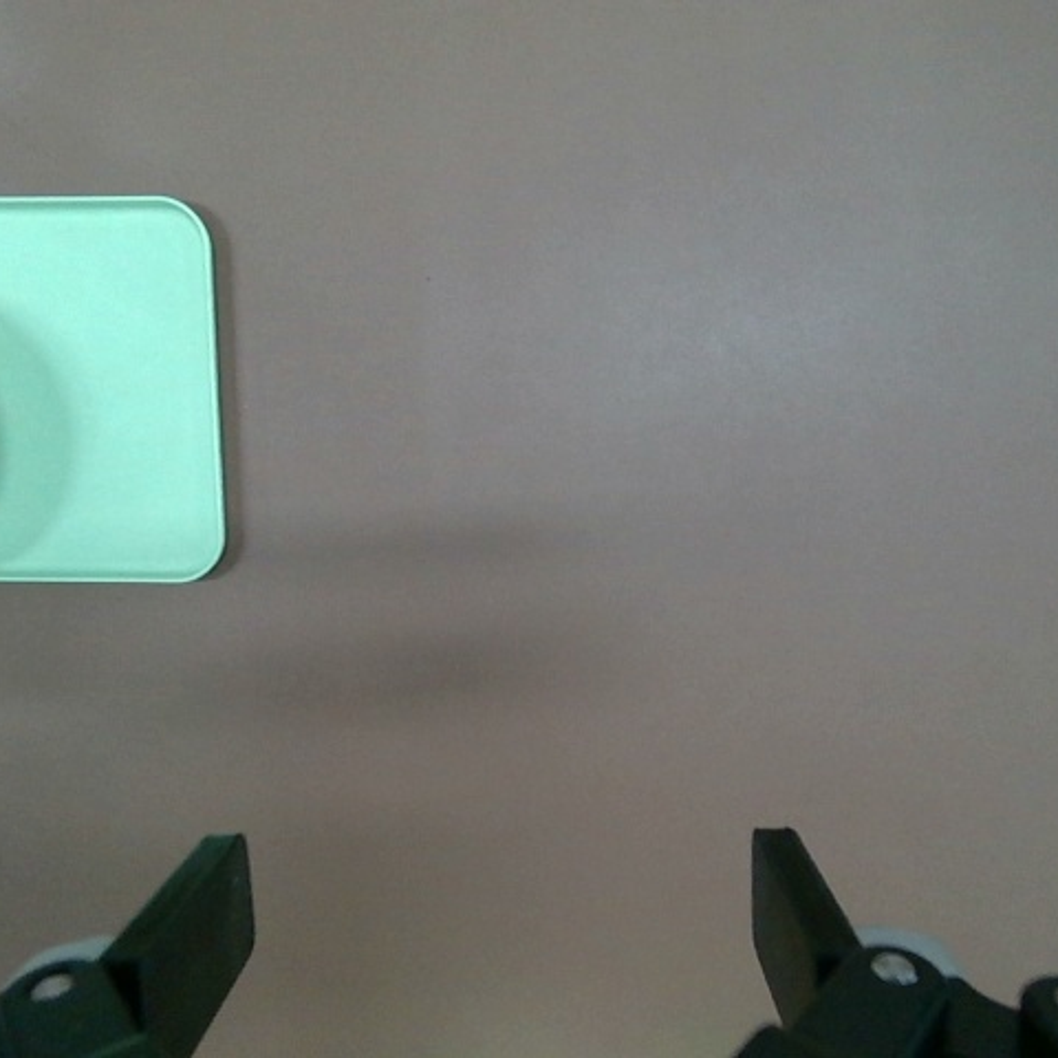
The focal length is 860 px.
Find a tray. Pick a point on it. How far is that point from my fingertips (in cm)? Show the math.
Where the fingertips would meet: pixel (502, 843), depth ≈ 16.4 cm
Tray: pixel (65, 309), depth ≈ 59.1 cm
Forward = object depth - fingertip depth = 59.1 - 16.4 = 42.7 cm
Right of the fingertips ≈ -33.4 cm
Down from the fingertips ≈ -21.6 cm
Distance = √(forward² + right² + down²) = √(42.7² + (-33.4)² + (-21.6)²) = 58.4 cm
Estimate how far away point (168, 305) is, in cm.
58.9
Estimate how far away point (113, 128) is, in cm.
57.7
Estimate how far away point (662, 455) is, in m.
0.595
